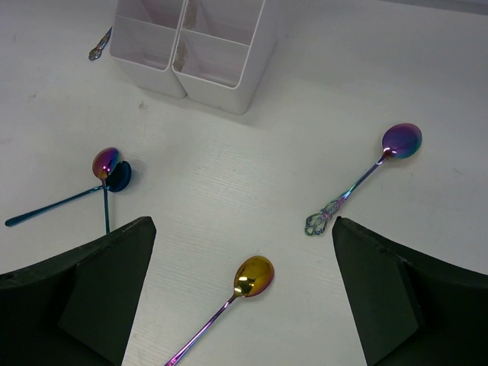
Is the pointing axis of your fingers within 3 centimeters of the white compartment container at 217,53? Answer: no
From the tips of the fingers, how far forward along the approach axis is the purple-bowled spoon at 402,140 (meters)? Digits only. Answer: 0.199
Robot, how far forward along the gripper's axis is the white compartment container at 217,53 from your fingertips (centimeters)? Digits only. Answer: 29.3
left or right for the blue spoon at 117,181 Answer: left
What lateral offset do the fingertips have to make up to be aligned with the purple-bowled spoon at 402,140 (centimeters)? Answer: right: 19.7
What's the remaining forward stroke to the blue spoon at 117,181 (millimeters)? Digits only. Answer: 181
